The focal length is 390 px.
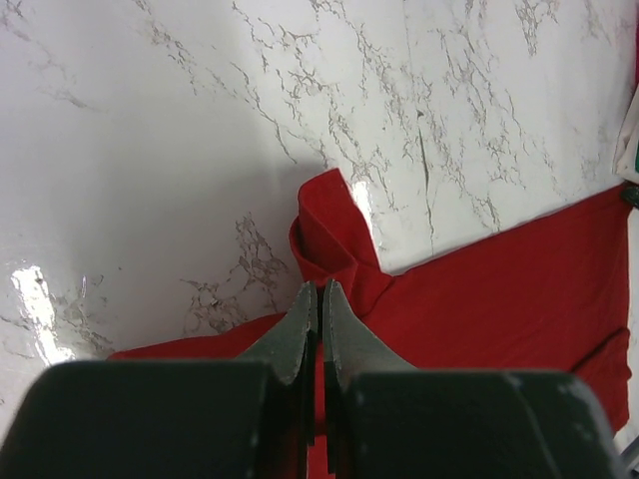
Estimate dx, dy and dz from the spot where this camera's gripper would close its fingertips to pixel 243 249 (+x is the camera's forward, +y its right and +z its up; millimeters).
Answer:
(95, -49, 13)

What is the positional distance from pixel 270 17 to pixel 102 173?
0.438ft

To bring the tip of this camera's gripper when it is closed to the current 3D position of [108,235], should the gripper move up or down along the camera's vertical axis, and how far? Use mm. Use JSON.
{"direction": "up", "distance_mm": 22}

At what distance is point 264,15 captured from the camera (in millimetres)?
232

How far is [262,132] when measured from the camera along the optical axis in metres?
0.241

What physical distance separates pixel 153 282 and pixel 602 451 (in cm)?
22.4

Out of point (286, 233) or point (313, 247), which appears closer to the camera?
point (313, 247)

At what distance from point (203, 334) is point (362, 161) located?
15.9 cm

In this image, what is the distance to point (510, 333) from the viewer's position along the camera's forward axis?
390 millimetres

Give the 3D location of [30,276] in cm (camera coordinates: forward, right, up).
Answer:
(19.1, -14.5, -1.8)

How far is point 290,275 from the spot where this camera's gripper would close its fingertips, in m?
0.116

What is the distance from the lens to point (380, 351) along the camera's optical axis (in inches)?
3.21

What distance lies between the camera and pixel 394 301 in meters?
0.305

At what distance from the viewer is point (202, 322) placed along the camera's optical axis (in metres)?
0.237

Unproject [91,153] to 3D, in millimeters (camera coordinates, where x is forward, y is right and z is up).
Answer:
(197, -119, 45)

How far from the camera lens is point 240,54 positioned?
0.228 m

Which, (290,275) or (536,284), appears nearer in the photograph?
(290,275)

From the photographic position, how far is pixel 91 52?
0.192 meters

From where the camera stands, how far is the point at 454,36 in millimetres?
310

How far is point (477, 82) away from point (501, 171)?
83 millimetres

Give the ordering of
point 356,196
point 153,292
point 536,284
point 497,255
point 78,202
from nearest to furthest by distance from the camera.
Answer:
1. point 78,202
2. point 153,292
3. point 356,196
4. point 497,255
5. point 536,284

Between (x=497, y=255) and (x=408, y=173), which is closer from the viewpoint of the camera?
(x=408, y=173)

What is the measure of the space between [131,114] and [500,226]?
318mm

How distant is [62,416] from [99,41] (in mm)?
218

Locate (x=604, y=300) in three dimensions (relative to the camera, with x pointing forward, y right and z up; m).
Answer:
(0.484, 0.350, -0.075)

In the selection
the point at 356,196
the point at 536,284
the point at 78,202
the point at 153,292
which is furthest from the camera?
the point at 536,284

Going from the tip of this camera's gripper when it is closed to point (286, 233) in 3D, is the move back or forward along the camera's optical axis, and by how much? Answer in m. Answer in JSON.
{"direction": "forward", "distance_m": 0.108}
